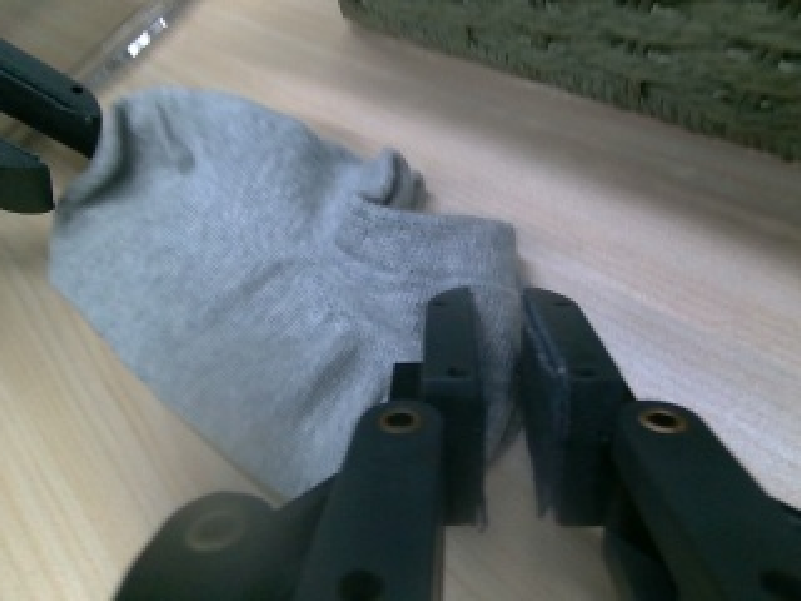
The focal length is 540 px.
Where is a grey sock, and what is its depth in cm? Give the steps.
Location: (254, 264)
Endpoints: (203, 433), (389, 151)
Span in the image = sqrt((389 - 203)^2 + (433 - 151)^2) = 338 px
Actual span: about 7.8 cm
Distance from the camera = focal length * actual span / span in the image = 540 * 7.8 / 338 = 12.5 cm
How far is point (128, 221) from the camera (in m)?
0.155
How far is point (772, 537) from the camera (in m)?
0.050
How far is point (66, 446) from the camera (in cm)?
14.9
